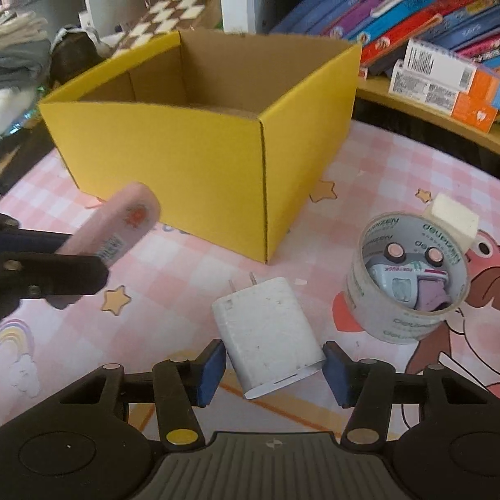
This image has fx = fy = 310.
[request] To grasp the white rectangular two-pin plug charger seen at (267,335), what opening width is needed? Reply in plain English.
[reply] It's about 1.5 inches across.
[request] Report the point-to-point distance between the box seen at (434,62) and the white rectangular two-pin plug charger seen at (267,335). Reply in plain English.
[reply] I get 14.3 inches.
[request] For this image, determine the depth of the white rectangular two-pin plug charger seen at (267,335). Reply in plain English.
[reply] Its depth is about 5.3 inches.
[request] So how far away from us is the box seen at (434,62) in this picture? Reply in plain English.
[reply] 10.3 inches.
